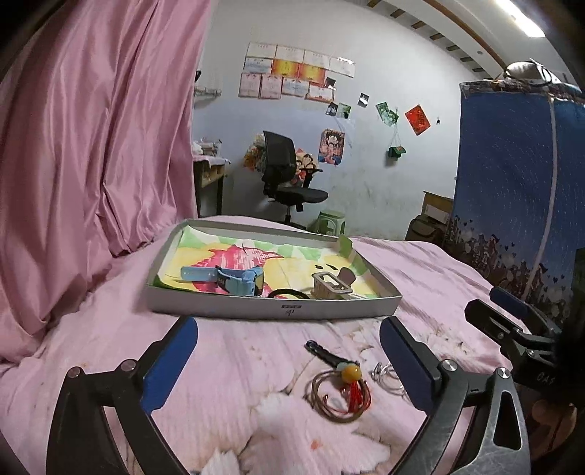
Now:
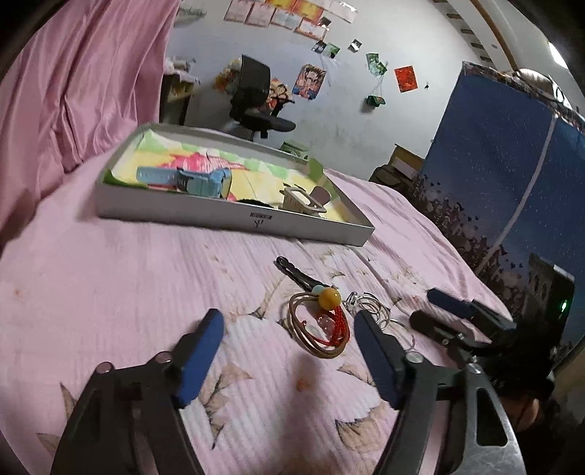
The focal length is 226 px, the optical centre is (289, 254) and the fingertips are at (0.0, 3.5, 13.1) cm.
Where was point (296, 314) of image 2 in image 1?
[318, 390]
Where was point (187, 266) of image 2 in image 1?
[228, 357]
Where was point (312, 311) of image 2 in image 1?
[336, 385]
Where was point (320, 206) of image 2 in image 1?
[347, 288]
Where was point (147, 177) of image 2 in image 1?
[190, 275]
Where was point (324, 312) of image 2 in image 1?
[347, 385]
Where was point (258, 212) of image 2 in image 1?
[288, 304]
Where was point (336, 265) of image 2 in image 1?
[365, 339]
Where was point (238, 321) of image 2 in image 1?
[269, 397]
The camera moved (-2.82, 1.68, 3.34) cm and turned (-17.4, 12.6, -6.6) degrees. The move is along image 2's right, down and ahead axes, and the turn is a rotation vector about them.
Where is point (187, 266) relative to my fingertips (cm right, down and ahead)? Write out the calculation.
Match in image 1: (228, 357)
Lens distortion: noticeable, but triangulation still works here
Corrected for the turn = (228, 357) rotated by (17.4, -12.6, 6.6) degrees = (170, 277)
Parallax in x = 170 - 187 = -17 px
Pixels from centre = 170 - 289 = -119 px
Depth = (focal length * move right - pixels from centre * move ahead) / parallax = (226 * (-2.82) - (-119) * 3.34) / (-17) = (-637.32 - (-397.46)) / (-17) = -239.86 / (-17) = 14.1 cm
Right of the camera: about -6.8 cm
Down from the camera: about 0.8 cm
Offset = (right, down, depth) - fingertips = (-6.8, 0.8, 14.1) - (0.0, 3.5, 13.1) = (-6.8, -2.7, 1.0) cm
Would the fingertips close on that exact spot? no
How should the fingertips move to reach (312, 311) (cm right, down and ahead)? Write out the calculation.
Match in image 1: (336, 385)
Lens distortion: too large to triangulate
Depth: about 16.8 cm
Right of the camera: about 1.8 cm
Down from the camera: about 4.4 cm
Offset = (right, down, depth) - fingertips = (1.8, 4.4, 16.8) - (0.0, 3.5, 13.1) = (1.8, 0.9, 3.7) cm
Would the fingertips close on that exact spot? no
